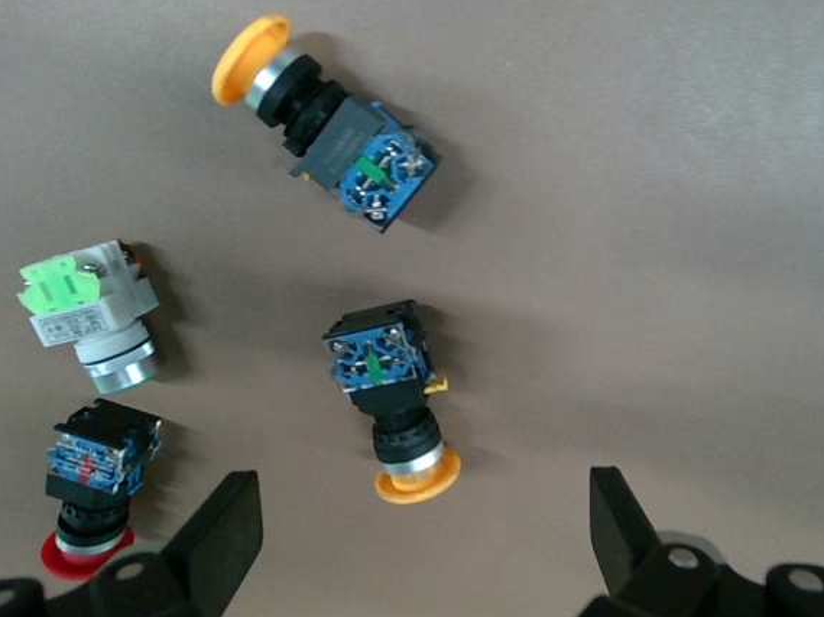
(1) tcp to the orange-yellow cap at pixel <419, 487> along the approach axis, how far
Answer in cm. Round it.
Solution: 7 cm or so.
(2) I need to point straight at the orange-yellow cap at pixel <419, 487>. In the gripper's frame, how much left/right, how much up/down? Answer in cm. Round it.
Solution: You'd move 1 cm left and 4 cm down.
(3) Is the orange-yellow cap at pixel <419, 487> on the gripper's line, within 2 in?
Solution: yep
